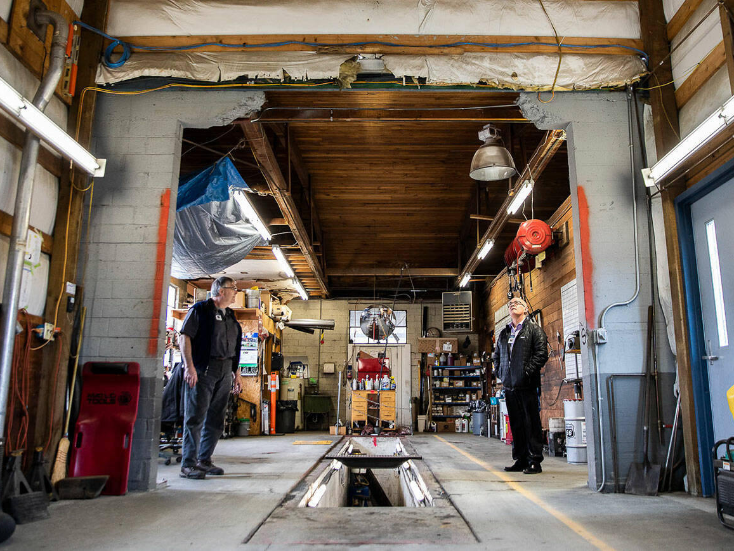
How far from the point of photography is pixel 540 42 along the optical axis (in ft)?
15.9

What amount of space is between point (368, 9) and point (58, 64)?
252 cm

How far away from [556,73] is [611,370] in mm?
2508

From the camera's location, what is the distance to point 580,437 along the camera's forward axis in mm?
6445

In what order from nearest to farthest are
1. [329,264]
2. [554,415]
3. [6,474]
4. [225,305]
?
[6,474], [225,305], [554,415], [329,264]

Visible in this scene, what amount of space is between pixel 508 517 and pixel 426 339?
11753mm

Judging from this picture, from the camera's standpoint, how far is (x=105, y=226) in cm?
454

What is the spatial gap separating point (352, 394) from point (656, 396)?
784 centimetres

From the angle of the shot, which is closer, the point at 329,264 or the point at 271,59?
the point at 271,59

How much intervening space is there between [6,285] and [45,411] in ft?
3.19

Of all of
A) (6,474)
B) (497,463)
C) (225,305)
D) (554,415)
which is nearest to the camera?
(6,474)

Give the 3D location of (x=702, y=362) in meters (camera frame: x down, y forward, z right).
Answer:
(0.67, 4.29, 2.56)

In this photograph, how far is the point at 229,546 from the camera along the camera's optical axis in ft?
8.48

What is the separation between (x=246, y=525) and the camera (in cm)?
299

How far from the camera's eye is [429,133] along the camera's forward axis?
8.36 meters

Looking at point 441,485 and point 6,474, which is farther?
point 441,485

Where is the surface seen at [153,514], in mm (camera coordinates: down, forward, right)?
(1394, 3276, -1244)

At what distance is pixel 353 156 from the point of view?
9.16m

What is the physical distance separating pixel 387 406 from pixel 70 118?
8.55 metres

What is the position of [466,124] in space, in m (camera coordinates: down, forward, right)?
(-2.14, 7.96, 1.41)

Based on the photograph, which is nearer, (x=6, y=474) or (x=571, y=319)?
(x=6, y=474)

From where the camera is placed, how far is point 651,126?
4.73 metres

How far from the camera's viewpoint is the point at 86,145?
180 inches
